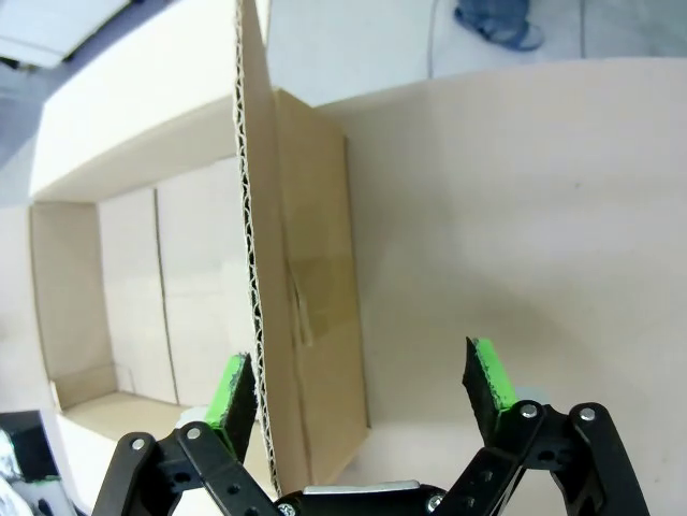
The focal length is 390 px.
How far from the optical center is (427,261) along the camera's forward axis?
0.283 meters

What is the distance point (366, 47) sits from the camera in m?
1.165

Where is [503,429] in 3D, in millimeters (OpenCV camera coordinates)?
(41, 42, 90)

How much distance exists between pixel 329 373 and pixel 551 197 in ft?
0.634

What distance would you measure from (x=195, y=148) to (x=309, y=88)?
3.560 feet

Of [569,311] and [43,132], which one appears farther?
[43,132]

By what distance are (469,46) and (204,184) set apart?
1.032 metres

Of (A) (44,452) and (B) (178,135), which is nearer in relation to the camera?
(B) (178,135)

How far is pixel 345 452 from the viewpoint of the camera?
25.9cm

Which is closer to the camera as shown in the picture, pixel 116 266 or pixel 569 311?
pixel 569 311

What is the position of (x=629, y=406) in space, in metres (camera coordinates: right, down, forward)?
(0.212, 0.105, 0.223)

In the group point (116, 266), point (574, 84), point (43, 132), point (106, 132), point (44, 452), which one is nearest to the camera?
point (574, 84)

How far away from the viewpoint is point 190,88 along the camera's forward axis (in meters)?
0.224

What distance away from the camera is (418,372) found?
0.289 m

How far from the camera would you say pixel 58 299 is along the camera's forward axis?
1.212 ft

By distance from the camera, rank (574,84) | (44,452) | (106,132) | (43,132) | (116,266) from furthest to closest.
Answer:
(44,452) > (116,266) > (43,132) > (106,132) > (574,84)

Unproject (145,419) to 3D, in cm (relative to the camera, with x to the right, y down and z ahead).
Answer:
(-20.5, 15.9, 34.7)

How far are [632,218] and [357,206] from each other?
0.208 meters

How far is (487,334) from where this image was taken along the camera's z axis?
26.7 cm

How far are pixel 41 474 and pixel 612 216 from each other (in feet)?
6.488

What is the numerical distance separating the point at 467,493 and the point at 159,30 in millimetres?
336

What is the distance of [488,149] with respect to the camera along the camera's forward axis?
0.260m

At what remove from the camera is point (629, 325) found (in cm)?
22.3
